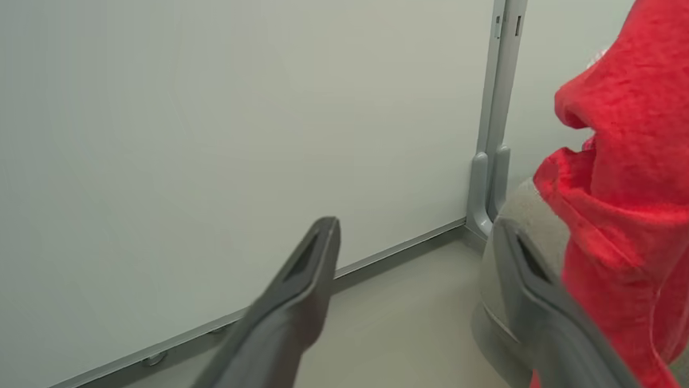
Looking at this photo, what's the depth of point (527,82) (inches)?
Depth: 30.1 inches.

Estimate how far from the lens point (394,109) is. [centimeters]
Close to 65.0 centimeters.

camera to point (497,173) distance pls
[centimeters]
I'd say 83.4 centimeters.

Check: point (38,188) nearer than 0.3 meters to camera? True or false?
False.

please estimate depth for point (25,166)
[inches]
Around 18.2 inches.

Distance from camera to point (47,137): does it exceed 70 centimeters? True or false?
False.

